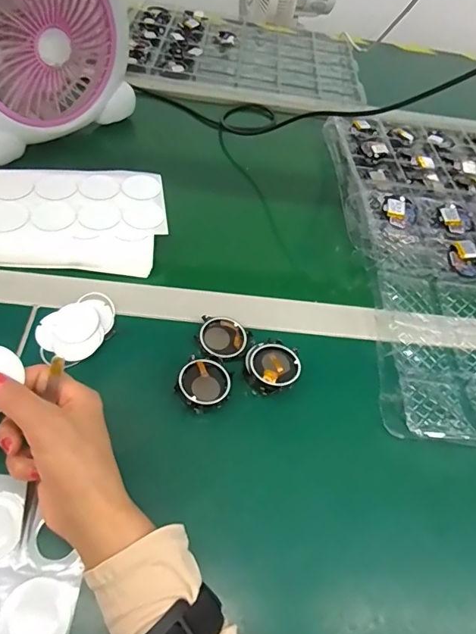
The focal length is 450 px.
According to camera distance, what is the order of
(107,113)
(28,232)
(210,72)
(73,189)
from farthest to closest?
(210,72) → (107,113) → (73,189) → (28,232)

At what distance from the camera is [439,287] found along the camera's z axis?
498 millimetres

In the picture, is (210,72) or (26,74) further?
(210,72)

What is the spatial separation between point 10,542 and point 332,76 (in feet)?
2.759

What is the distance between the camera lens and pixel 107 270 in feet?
1.514

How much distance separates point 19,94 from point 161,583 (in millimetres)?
509

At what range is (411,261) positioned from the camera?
503 mm

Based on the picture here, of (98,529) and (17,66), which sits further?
(17,66)

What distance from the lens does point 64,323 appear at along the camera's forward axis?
411 mm

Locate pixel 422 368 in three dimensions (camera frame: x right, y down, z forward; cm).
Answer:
(17.4, 4.6, 44.0)

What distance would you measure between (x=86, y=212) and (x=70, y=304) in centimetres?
10.5

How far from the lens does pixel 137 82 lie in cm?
68.1

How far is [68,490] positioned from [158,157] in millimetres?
539

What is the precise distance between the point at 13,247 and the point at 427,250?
1.470ft

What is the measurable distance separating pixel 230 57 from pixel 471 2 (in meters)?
0.849

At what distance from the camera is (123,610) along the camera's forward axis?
0.257 meters

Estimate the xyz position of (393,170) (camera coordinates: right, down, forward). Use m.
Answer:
(0.220, -0.210, 0.634)

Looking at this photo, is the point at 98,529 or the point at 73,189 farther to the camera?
the point at 73,189

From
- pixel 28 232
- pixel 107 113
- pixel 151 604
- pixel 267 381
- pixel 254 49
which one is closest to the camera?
pixel 151 604

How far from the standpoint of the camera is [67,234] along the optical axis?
1.432 ft

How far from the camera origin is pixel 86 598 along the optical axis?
302 mm

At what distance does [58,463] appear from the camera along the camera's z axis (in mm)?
260

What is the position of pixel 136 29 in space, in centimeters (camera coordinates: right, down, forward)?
(-19.0, -53.8, 78.5)
